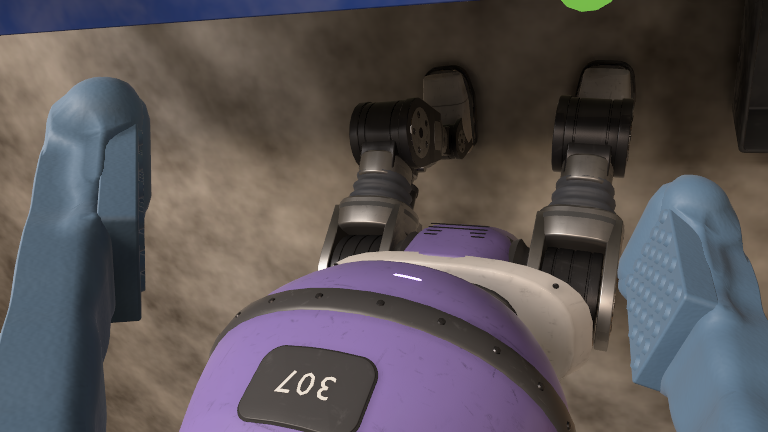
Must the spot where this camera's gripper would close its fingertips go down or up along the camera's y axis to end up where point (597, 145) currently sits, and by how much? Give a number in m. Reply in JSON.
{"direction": "up", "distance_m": 0.100}

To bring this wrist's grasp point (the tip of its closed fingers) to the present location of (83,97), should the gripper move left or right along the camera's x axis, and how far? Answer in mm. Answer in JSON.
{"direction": "left", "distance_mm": 56}

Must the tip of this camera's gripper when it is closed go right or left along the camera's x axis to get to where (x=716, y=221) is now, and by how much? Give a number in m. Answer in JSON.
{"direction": "right", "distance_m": 0.059}

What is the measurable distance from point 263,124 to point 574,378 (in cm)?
109.1

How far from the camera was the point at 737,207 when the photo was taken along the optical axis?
1360 mm

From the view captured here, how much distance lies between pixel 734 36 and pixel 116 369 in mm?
2459

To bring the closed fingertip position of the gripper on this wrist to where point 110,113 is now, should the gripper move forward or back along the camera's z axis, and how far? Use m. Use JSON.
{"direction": "back", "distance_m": 0.024}

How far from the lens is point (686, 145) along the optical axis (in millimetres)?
1328

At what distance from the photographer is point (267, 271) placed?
6.535ft

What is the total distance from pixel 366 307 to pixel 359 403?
10.3 centimetres

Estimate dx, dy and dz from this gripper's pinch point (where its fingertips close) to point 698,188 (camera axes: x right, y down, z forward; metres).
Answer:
(0.057, 0.001, -0.010)

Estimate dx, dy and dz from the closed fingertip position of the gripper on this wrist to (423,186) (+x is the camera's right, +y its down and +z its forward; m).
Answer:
(0.095, -0.068, 1.480)

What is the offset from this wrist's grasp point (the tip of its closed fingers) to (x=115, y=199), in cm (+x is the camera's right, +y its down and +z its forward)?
(-4.4, 0.4, -4.0)

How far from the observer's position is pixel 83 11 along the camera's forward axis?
1.955 feet

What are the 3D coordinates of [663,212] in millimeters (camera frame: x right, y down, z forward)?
(55, -1, 127)

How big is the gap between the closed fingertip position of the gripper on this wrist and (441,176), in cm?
145.5

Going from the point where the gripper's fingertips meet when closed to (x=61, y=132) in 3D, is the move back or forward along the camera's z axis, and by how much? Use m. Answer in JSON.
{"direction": "back", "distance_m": 0.028}

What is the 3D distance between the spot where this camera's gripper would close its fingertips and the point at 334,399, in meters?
0.435

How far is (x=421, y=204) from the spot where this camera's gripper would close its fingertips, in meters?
1.515

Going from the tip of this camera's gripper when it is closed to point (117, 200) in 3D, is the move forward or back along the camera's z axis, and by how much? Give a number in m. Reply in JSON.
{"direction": "back", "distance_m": 0.040}
